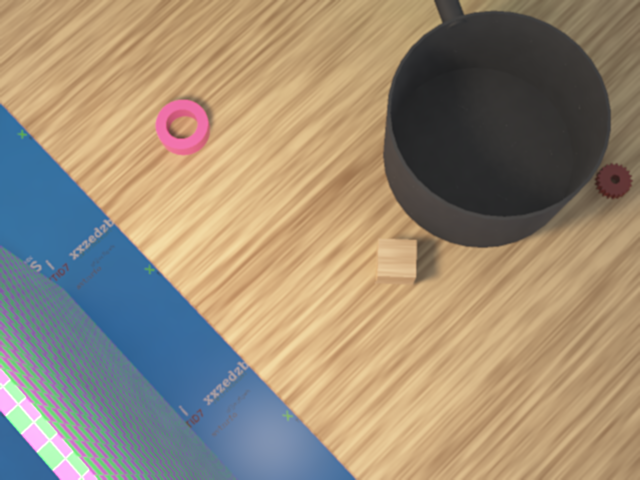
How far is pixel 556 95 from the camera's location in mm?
922

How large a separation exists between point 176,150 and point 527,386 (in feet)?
1.36

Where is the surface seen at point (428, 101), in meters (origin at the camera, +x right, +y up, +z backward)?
(0.111, 0.142, -0.943)

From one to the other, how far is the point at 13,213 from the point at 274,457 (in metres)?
0.71

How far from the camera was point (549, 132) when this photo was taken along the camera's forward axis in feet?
3.06

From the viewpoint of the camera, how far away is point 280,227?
916 millimetres

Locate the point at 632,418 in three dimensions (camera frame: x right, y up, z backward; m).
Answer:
(0.295, -0.168, -0.867)

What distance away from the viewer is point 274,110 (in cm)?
94.6

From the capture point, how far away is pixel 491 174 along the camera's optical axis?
923mm

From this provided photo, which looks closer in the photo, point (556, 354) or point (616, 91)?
point (556, 354)

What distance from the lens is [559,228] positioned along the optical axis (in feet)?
2.99

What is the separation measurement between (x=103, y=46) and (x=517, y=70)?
1.413 feet

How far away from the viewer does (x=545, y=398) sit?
2.861ft

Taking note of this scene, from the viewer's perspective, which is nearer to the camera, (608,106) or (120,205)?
(608,106)

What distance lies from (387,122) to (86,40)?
35.4cm

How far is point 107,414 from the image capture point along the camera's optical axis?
1.00 meters
